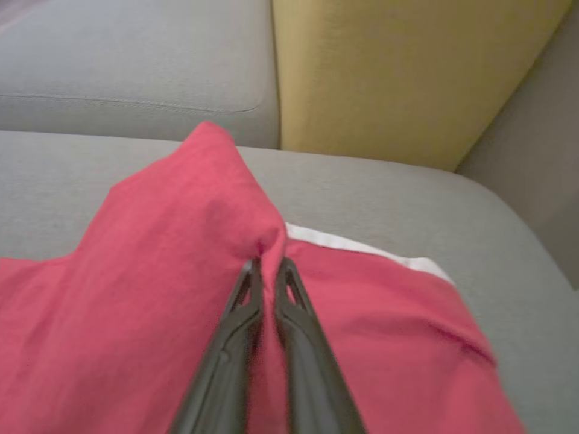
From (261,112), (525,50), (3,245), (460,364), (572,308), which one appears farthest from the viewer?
(261,112)

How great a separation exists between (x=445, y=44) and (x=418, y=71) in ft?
0.118

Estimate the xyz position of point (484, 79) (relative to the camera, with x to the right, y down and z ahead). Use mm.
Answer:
(241, -170, 397)

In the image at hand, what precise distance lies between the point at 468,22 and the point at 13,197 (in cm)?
49.5

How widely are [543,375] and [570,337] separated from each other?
0.054m

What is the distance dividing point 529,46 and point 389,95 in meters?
0.161

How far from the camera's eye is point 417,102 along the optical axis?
415 millimetres

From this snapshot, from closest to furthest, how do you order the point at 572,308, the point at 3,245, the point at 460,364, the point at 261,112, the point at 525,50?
the point at 460,364
the point at 3,245
the point at 572,308
the point at 525,50
the point at 261,112

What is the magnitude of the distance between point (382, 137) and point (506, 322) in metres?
0.288

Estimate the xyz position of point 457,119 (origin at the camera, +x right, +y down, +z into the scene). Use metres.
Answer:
(0.227, -0.132, 0.433)

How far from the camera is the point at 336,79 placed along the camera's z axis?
392mm

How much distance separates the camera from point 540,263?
0.301 m

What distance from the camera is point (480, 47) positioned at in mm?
371

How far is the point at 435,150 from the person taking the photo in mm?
467

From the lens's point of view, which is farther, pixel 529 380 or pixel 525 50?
pixel 525 50

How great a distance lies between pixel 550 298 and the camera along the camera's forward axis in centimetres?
27.2

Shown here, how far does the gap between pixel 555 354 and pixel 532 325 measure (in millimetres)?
25

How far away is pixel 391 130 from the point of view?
0.441 meters

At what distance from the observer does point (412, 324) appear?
0.612 feet

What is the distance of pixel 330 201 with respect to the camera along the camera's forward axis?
0.287 meters

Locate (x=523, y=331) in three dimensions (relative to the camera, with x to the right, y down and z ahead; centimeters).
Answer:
(18.7, 9.2, 24.2)

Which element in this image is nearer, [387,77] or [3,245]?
[3,245]

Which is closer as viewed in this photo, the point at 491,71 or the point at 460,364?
the point at 460,364
